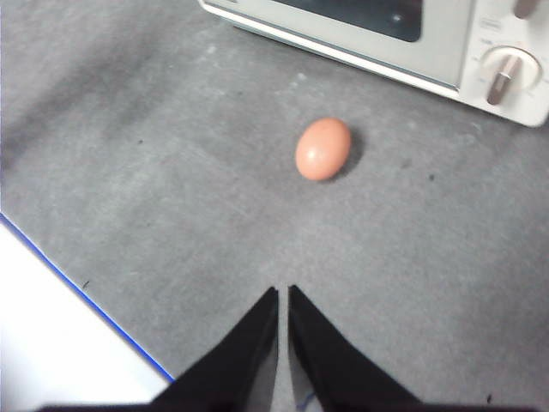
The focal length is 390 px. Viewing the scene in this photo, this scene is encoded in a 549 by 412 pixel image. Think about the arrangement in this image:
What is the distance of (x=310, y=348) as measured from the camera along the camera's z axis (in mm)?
83

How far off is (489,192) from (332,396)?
0.955 ft

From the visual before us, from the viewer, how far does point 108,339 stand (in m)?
0.343

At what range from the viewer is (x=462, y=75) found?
0.952 ft

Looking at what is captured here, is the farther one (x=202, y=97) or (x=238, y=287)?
(x=202, y=97)

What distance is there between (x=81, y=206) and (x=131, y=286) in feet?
0.384

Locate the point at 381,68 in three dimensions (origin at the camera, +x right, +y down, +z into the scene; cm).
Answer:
(8.8, -12.1, 34.3)

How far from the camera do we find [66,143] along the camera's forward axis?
45.4 centimetres

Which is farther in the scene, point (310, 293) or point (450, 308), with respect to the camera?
point (310, 293)

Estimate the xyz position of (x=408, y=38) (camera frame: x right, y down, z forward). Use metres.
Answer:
(0.097, -0.128, 0.297)

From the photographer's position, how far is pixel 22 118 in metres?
0.492

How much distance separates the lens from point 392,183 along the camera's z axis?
333 mm

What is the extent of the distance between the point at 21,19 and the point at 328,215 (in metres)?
0.580

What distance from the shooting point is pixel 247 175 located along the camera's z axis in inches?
14.71

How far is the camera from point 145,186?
1.313 ft

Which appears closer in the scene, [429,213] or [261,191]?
[429,213]

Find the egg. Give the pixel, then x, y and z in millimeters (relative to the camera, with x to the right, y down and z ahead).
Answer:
(323, 148), at (35, -47, 322)

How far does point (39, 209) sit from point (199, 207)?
0.630ft
